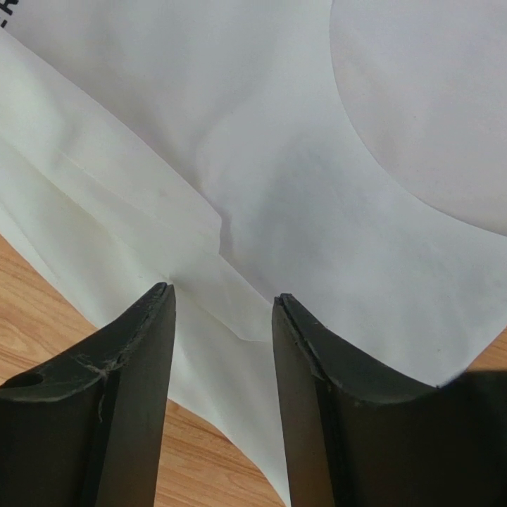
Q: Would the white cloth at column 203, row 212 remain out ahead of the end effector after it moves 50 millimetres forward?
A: No
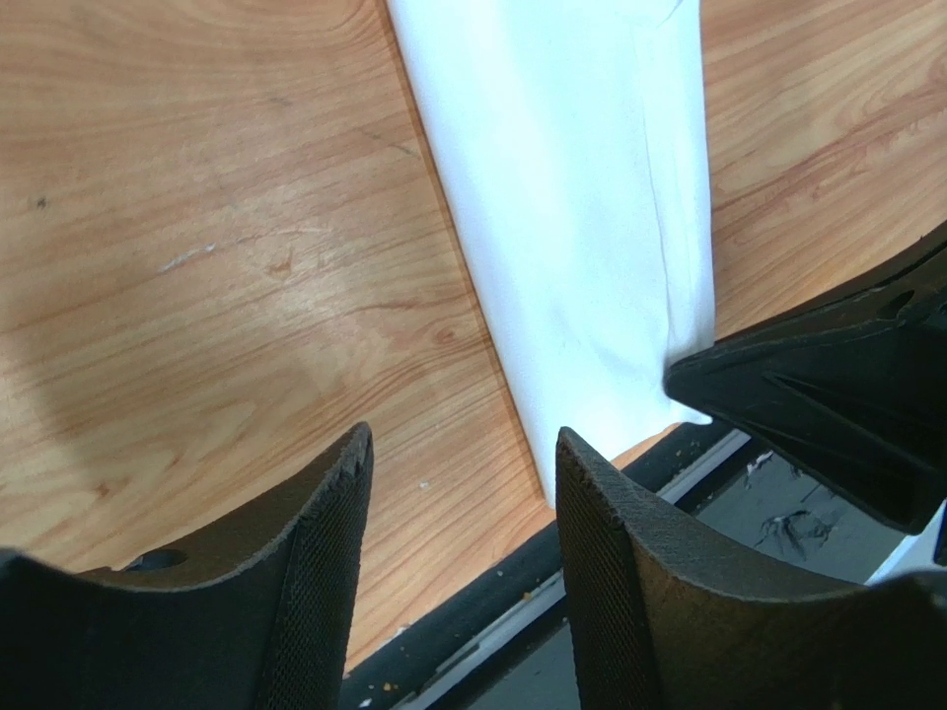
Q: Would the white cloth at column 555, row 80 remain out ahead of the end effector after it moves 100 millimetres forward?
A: No
